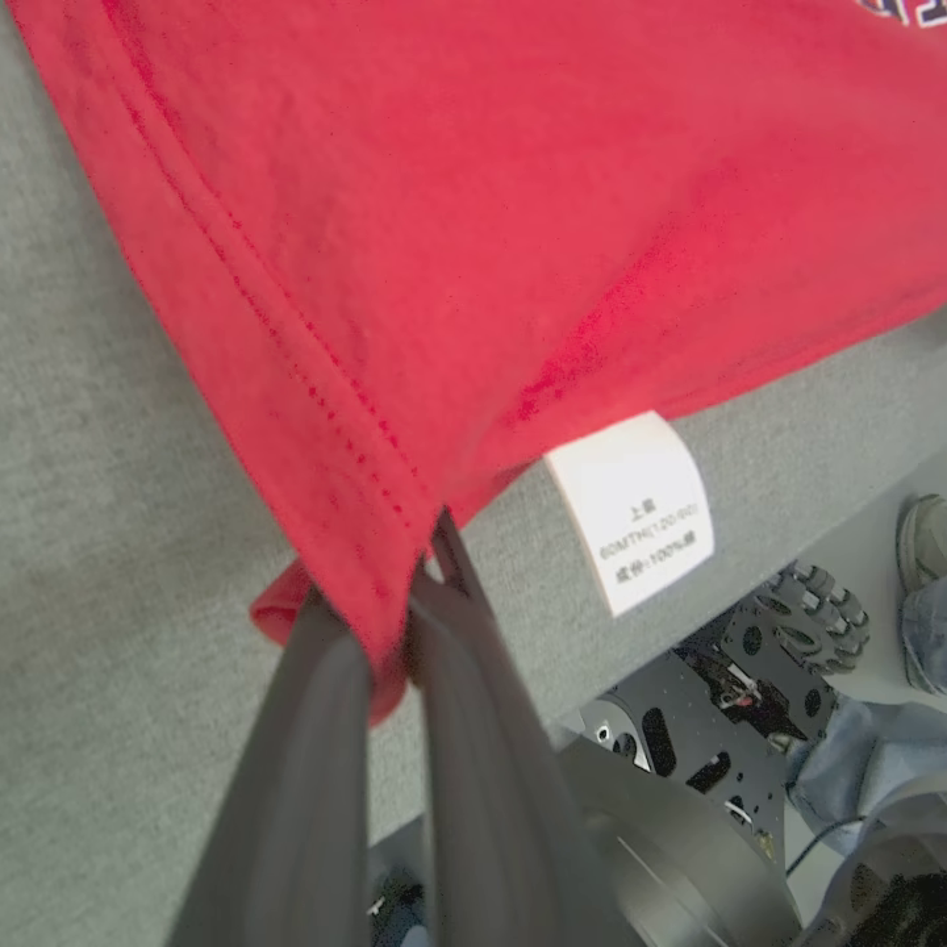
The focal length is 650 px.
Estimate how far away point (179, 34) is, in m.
0.127
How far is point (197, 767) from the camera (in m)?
0.148
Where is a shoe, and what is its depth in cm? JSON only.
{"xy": [931, 539], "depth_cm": 119.9}
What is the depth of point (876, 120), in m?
0.220
